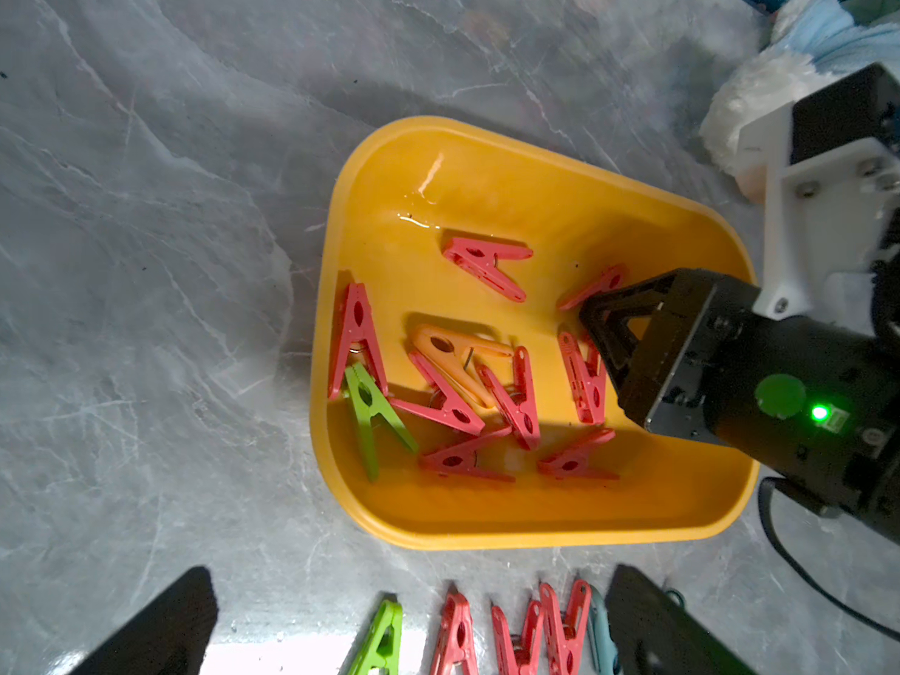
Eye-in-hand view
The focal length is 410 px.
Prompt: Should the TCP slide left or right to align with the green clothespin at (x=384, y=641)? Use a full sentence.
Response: To grasp the green clothespin at (x=384, y=641), the jaws have to slide left.

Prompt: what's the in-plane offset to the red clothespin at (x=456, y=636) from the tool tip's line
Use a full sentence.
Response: For the TCP to aim directly at the red clothespin at (x=456, y=636), the required in-plane correction is 0.020 m to the right and 0.139 m down.

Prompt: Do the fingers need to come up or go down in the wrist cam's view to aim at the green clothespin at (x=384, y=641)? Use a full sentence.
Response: Judging by the wrist camera, the tool tip reaches alignment with the green clothespin at (x=384, y=641) by moving down.

